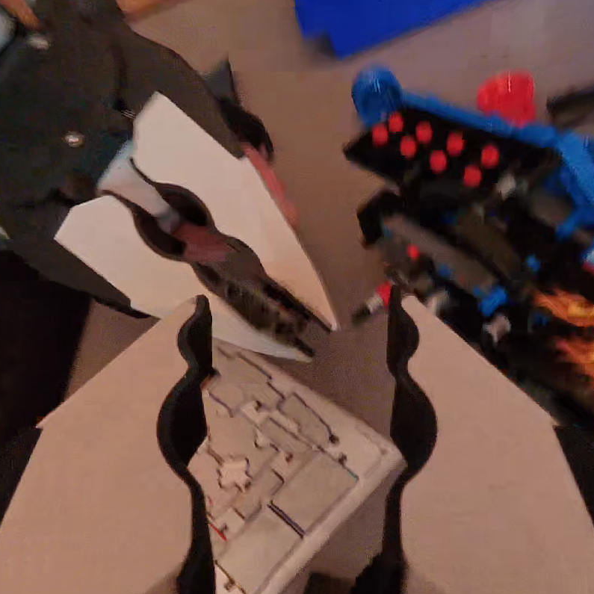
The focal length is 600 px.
Quick one: depth of the spot at pixel 458,92 (centimetres)?
=> Its depth is about 40.1 centimeters.
Quick one: depth of the spot at pixel 300,69 (centimetres)?
=> Its depth is about 50.5 centimeters.
Quick one: depth of the sticker sheet at pixel 282,463 (centimetres)?
=> Its depth is about 26.1 centimeters.
Quick one: depth of the model at pixel 554,277 (centimetres)?
=> Its depth is about 19.7 centimeters.
Quick one: depth of the spot at pixel 486,266 (centimetres)?
=> Its depth is about 19.4 centimeters.
